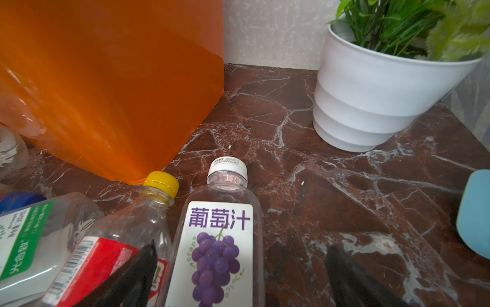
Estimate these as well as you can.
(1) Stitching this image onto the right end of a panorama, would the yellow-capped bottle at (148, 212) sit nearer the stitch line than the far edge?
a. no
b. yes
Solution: b
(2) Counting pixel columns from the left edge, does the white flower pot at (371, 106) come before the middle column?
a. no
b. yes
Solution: a
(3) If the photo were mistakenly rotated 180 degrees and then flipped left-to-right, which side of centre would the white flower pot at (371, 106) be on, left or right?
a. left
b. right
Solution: b
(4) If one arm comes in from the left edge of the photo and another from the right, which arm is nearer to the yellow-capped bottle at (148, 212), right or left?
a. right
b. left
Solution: b
